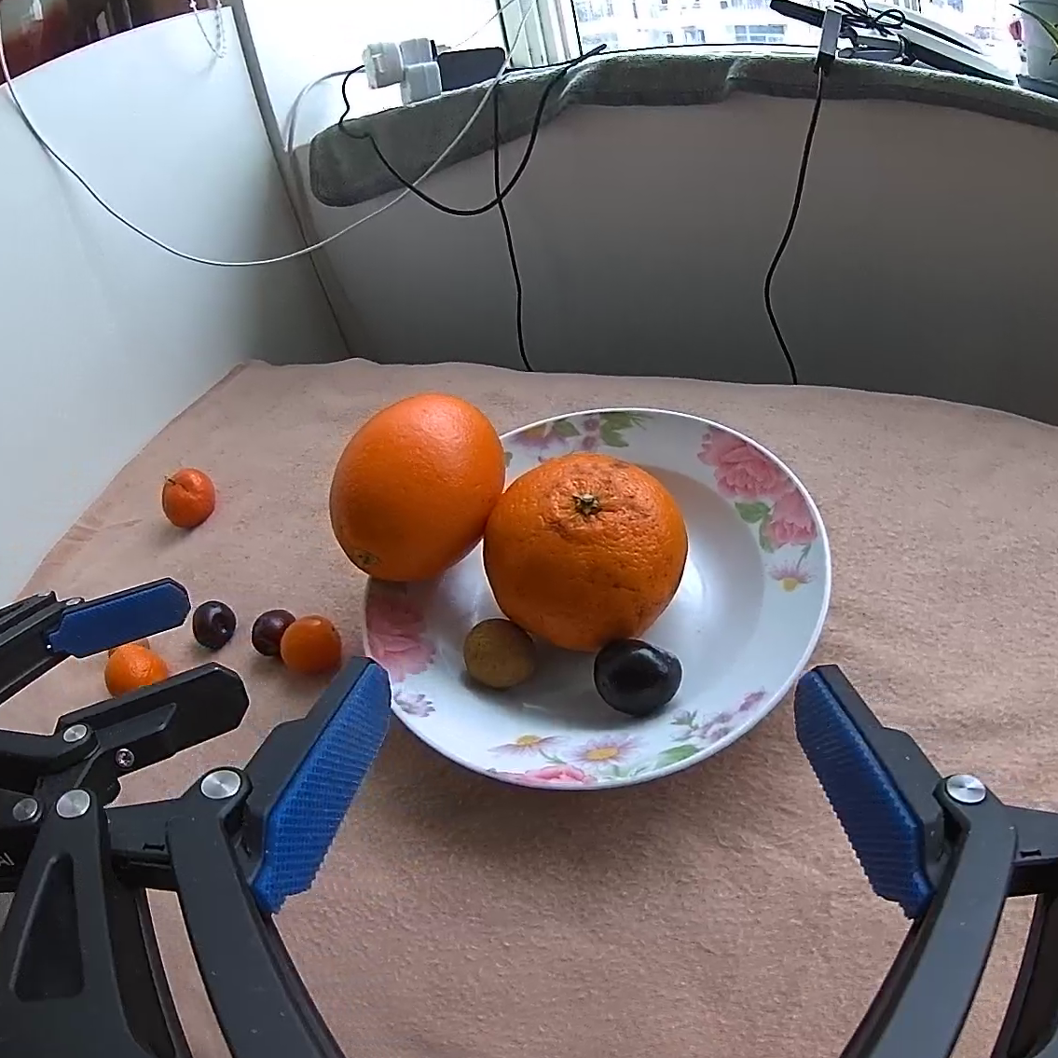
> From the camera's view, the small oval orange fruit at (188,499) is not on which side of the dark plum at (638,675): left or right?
Right
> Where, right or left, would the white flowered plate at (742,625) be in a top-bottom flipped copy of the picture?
Right
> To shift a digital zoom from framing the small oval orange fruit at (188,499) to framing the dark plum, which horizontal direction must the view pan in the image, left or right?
Right
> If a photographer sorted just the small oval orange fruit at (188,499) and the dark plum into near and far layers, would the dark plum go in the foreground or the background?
The foreground
